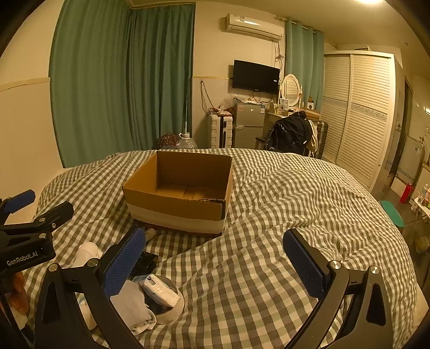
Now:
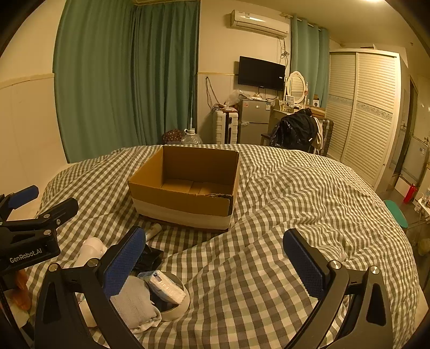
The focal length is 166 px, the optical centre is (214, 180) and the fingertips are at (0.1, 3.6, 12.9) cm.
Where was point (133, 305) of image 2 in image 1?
[128, 308]
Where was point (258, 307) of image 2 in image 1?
[251, 310]
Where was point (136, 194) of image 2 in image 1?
[130, 199]
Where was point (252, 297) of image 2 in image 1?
[244, 299]
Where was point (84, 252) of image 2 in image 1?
[80, 256]
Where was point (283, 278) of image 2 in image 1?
[276, 281]
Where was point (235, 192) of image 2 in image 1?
[228, 196]
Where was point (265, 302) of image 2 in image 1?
[257, 305]
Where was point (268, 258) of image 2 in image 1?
[261, 262]
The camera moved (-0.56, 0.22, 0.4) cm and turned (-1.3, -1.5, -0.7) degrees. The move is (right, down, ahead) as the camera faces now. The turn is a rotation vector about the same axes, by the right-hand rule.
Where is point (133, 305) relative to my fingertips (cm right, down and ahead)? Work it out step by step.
In image 1: (128, 308)
Lens distortion: too large to triangulate
Depth by eye ≈ 13.2 cm
Right of the camera ≈ -9.3 cm
Down from the camera ≈ 14.4 cm
From the fingertips = (right, down, depth) - fingertips = (-9.3, 14.4, 13.2) - (0.1, 3.6, 12.9) = (-9.4, 10.8, 0.3) cm
Would closing now pinch that exact spot? no
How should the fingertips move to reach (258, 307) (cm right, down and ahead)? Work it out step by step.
In image 1: (251, 310)
Lens distortion: too large to triangulate
Depth by eye ≈ 13.6 cm
Right of the camera ≈ 4.8 cm
Down from the camera ≈ 13.9 cm
From the fingertips = (right, down, depth) - fingertips = (4.8, 13.9, 13.6) - (0.1, 3.6, 12.9) = (4.7, 10.3, 0.7) cm
Would closing now pinch that exact spot? no
